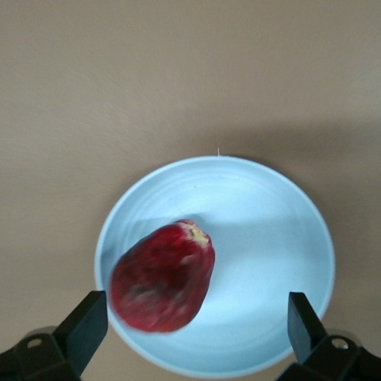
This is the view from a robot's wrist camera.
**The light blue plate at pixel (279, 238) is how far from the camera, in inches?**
Roughly 10.6 inches.

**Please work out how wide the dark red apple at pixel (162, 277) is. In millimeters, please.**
About 83 millimeters, judging by the image.

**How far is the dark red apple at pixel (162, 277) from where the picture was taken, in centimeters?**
Looks like 20.2 centimeters.

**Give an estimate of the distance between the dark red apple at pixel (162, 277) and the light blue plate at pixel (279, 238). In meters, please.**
About 0.113 meters, straight-line.

